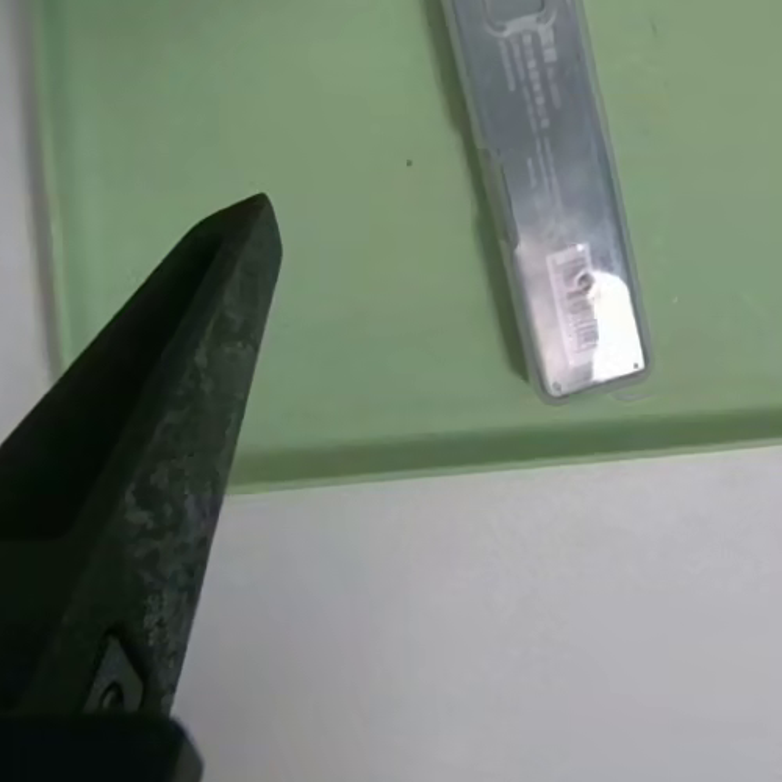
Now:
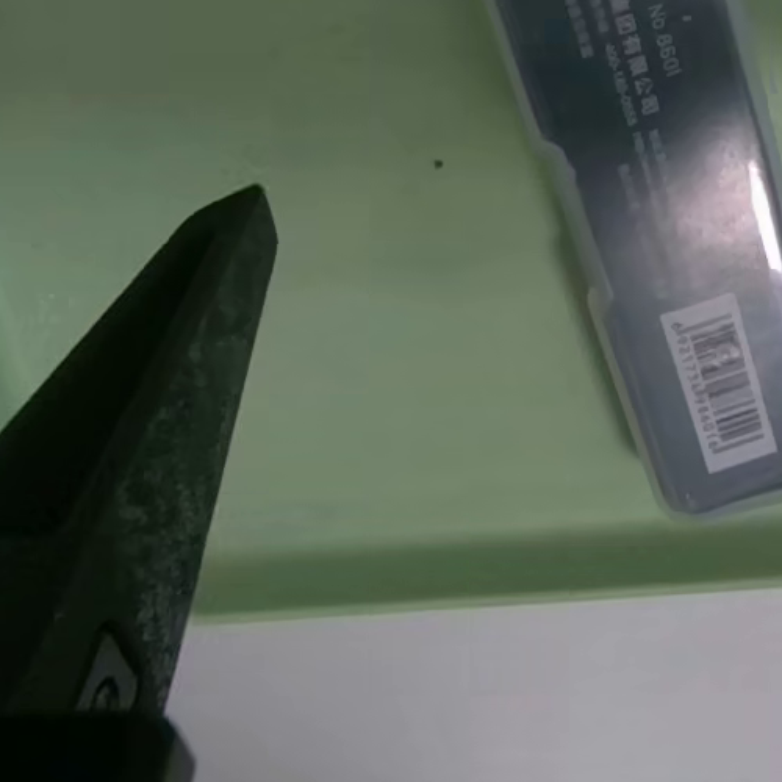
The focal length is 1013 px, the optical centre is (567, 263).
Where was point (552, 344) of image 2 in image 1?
[469, 289]
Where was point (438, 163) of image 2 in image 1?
[409, 163]
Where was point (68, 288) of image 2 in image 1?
[147, 237]
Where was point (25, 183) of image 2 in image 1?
[135, 160]
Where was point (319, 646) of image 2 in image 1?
[279, 536]
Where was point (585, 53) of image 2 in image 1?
[511, 92]
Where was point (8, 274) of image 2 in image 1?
[106, 224]
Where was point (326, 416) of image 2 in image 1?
[313, 339]
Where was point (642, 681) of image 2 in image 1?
[512, 561]
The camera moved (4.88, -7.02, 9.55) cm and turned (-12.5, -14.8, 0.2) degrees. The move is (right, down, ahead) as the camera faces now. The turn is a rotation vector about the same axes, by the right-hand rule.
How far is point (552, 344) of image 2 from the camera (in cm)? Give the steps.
Same point in image 1: (469, 289)
Lens distortion: small
Without the rotation = (469, 289) rotated by (12.5, 14.8, -0.2) degrees = (734, 63)
Shift in y = 63 - 344 = -281 px
Pixels from centre = 63 - 263 = -200 px
Depth = (focal length · move down - pixels from centre · move ahead) / shift = (1013 · (-7.02) - (-200) · 9.55) / (-281) = (-7111.26 - (-1910)) / (-281) = -5201.26 / (-281) = 18.5 cm
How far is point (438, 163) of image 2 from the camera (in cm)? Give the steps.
Same point in image 1: (409, 163)
Lens distortion: small
Without the rotation = (409, 163) rotated by (12.5, 14.8, -0.2) degrees = (671, -68)
Shift in x = 671 - 438 = 233 px
Pixels from centre = 671 - 567 = 104 px
Depth = (focal length · move right - pixels from centre · move ahead) / shift = (1013 · 4.88 - 104 · 9.55) / 233 = (4943.44 - 993.2) / 233 = 3950.24 / 233 = 17.0 cm
